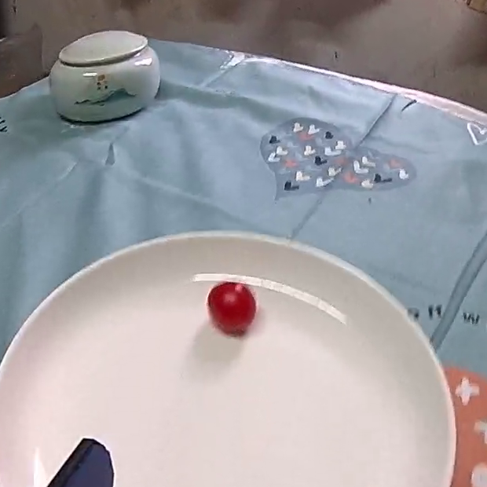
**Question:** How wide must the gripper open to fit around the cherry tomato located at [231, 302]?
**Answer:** approx. 3.0 cm

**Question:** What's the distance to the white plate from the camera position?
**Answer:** approx. 27.3 cm

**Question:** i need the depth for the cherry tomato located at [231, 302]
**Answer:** approx. 29.6 cm

